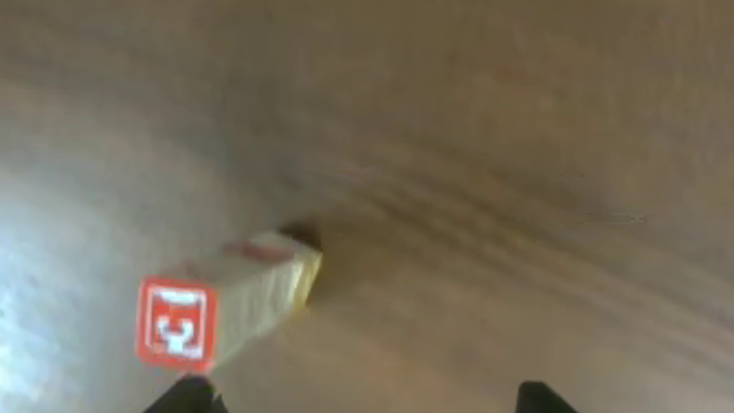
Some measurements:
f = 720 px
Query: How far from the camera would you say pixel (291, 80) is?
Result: 362 millimeters
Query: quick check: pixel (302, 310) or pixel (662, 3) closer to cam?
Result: Pixel (662, 3)
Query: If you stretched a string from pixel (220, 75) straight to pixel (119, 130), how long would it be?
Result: 66 millimeters
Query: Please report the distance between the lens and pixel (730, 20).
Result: 314 millimeters
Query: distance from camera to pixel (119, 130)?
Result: 387 millimeters
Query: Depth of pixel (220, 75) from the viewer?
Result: 371 millimeters
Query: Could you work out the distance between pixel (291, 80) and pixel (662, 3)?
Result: 181 millimeters
